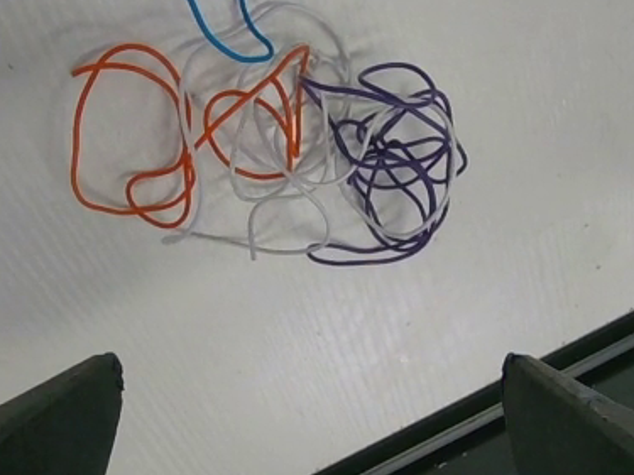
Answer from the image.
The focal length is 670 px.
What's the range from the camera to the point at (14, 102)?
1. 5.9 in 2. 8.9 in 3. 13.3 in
2
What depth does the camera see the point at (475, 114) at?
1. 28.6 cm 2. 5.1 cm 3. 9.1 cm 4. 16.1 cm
1
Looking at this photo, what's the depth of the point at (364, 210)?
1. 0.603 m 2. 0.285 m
2
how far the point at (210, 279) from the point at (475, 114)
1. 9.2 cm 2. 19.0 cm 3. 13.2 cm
3
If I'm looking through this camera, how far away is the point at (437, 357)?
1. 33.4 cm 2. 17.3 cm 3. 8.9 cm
1
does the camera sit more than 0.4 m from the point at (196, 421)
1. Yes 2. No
2
